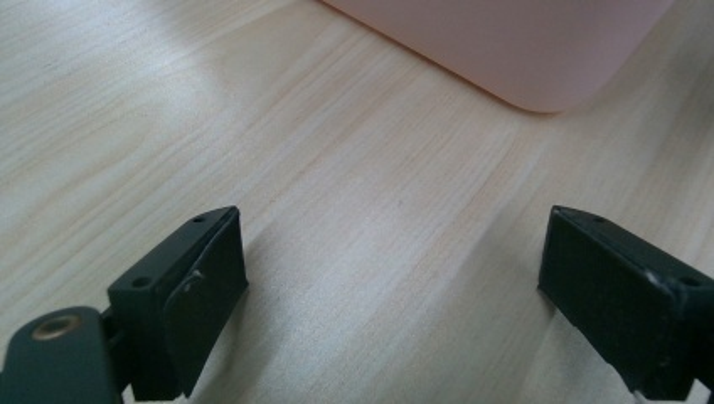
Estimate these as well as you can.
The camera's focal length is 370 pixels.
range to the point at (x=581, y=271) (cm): 7
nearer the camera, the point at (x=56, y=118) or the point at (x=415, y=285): point at (x=415, y=285)
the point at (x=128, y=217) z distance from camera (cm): 11
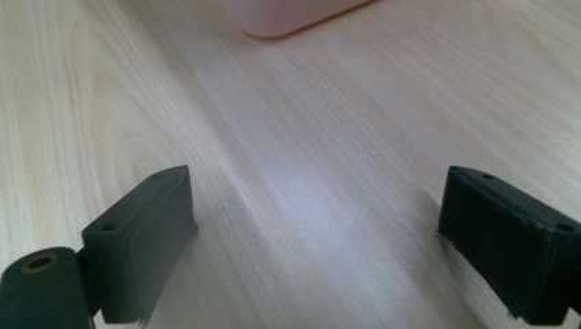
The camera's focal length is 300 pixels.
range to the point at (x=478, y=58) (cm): 13
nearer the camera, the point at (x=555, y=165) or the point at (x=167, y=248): point at (x=167, y=248)
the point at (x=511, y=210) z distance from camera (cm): 6
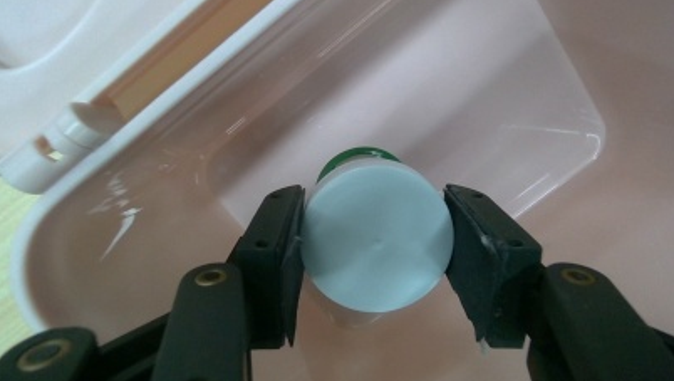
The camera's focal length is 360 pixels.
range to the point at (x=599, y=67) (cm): 19
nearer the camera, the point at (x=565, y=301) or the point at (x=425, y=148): point at (x=565, y=301)
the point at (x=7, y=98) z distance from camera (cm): 9
